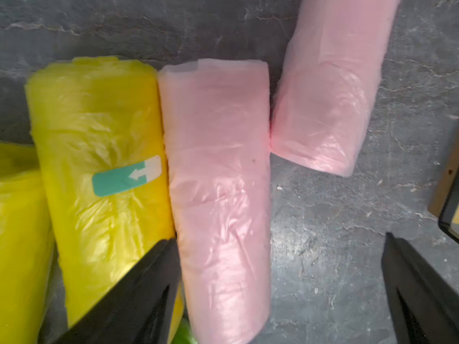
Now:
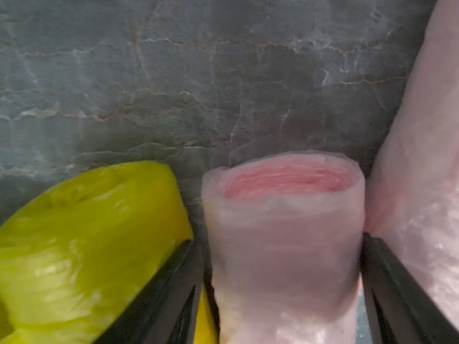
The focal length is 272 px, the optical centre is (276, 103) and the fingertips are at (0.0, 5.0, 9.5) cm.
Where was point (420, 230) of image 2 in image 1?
[302, 92]
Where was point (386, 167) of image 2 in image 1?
[284, 64]
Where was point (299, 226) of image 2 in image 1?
[222, 76]
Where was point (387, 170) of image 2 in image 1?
[285, 66]
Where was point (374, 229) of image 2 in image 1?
[278, 106]
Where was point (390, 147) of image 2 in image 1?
[288, 52]
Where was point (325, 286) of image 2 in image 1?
[238, 119]
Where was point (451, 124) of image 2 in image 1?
[315, 23]
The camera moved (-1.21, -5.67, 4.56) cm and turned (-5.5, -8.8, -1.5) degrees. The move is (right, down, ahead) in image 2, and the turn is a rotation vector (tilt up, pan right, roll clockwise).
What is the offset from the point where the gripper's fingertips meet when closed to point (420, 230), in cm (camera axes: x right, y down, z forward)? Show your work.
In image 1: (302, 92)
Lens distortion: small
Without the rotation = (302, 92) rotated by (5.5, 8.8, 1.5) degrees = (346, 66)
Shift in y = 66 - 230 = -164 px
Pixels from centre = 66 - 103 = -37 px
Depth = (focal length * move down - pixels from centre * move ahead) / shift = (272 * (-5.67) - (-37) * 4.56) / (-164) = (-1542.24 - (-168.72)) / (-164) = -1373.52 / (-164) = 8.4 cm
Right of the camera ~ 4.4 cm
Down from the camera ~ 3.6 cm
Offset = (right, down, depth) - fingertips = (4.4, 3.6, 8.4) - (0.0, 5.0, 9.5) = (4.4, -1.4, -1.1) cm
If I closed now, would that point be between the fingertips? maybe
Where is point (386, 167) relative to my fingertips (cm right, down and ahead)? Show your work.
In image 1: (284, 64)
Lens distortion: small
Without the rotation = (284, 64) rotated by (5.5, 8.8, 1.5) degrees = (328, 37)
Shift in y = 37 - 167 = -130 px
Pixels from centre = 37 - 103 = -66 px
Depth = (focal length * move down - pixels from centre * move ahead) / shift = (272 * (-5.67) - (-66) * 4.56) / (-130) = (-1542.24 - (-300.96)) / (-130) = -1241.28 / (-130) = 9.5 cm
Right of the camera ~ 3.9 cm
Down from the camera ~ 2.1 cm
Offset = (right, down, depth) - fingertips = (3.9, 2.1, 9.5) - (0.0, 5.0, 9.5) = (3.9, -2.9, 0.0) cm
If I closed now, would that point be between the fingertips? no
